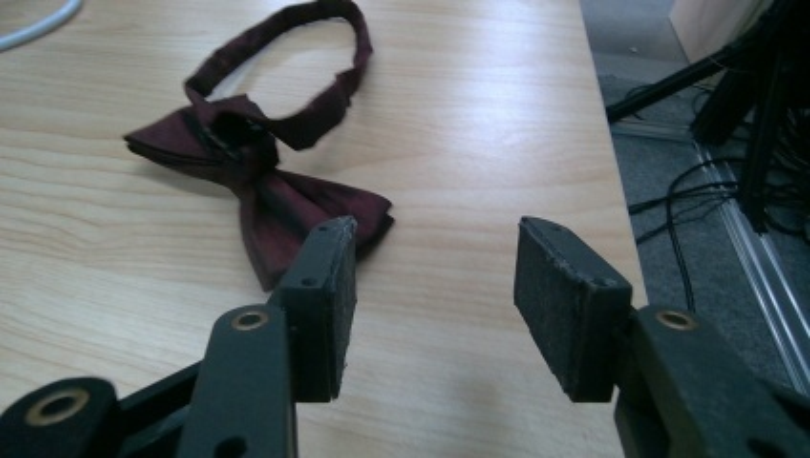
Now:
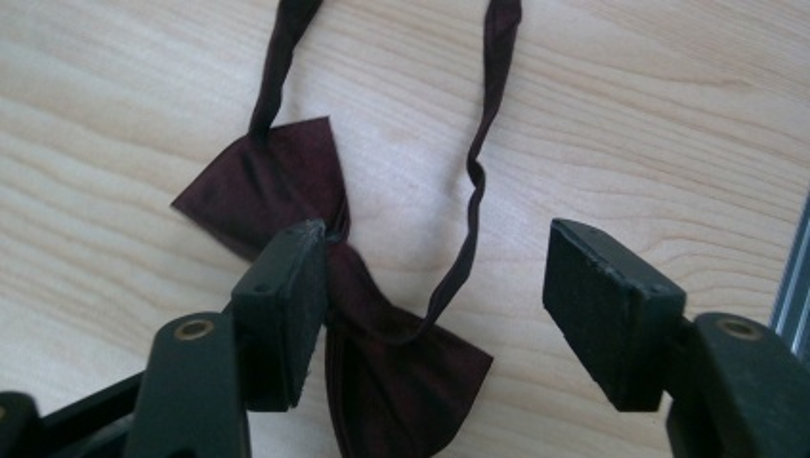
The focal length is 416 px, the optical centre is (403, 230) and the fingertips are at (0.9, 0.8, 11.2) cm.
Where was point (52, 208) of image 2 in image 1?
[23, 180]
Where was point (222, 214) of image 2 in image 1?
[165, 146]
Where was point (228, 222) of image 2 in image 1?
[170, 150]
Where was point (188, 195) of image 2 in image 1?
[139, 133]
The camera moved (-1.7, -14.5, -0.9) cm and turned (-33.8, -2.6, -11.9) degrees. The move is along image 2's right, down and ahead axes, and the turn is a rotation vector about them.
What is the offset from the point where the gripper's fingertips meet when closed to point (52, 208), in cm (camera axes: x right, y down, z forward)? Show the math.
Same point in image 1: (23, 180)
Lens distortion: small
Without the rotation = (23, 180) rotated by (33.8, 2.6, 11.9) degrees = (-25, -234)
Disparity in y = -234 - 208 = -442 px
Pixels from centre = -234 - 230 = -464 px
Depth = (focal length * move down - pixels from centre * move ahead) / disparity = (416 * (-14.5) - (-464) * (-0.9)) / (-442) = (-6032 - 417.6) / (-442) = -6449.6 / (-442) = 14.6 cm
Right of the camera ≈ -12.5 cm
Down from the camera ≈ -0.8 cm
Offset = (right, down, depth) - fingertips = (-12.5, -0.8, 14.6) - (0.9, 0.8, 11.2) = (-13.4, -1.6, 3.4) cm
If I closed now, would that point be between the fingertips? no
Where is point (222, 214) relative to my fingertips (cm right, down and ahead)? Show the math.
Same point in image 1: (165, 146)
Lens distortion: small
Without the rotation = (165, 146) rotated by (33.8, 2.6, 11.9) degrees = (156, -257)
Disparity in y = -257 - 214 = -471 px
Pixels from centre = -257 - 230 = -487 px
Depth = (focal length * move down - pixels from centre * move ahead) / disparity = (416 * (-14.5) - (-487) * (-0.9)) / (-471) = (-6032 - 438.3) / (-471) = -6470.3 / (-471) = 13.7 cm
Right of the camera = (x - centre x) * depth / focal length = (222 - 403) * 13.7 / 416 = -6.0 cm
Down from the camera = (y - centre y) * depth / focal length = (214 - 230) * 13.7 / 416 = -0.5 cm
Offset = (right, down, depth) - fingertips = (-6.0, -0.5, 13.7) - (0.9, 0.8, 11.2) = (-6.9, -1.3, 2.5) cm
If I closed now, would that point be between the fingertips? no
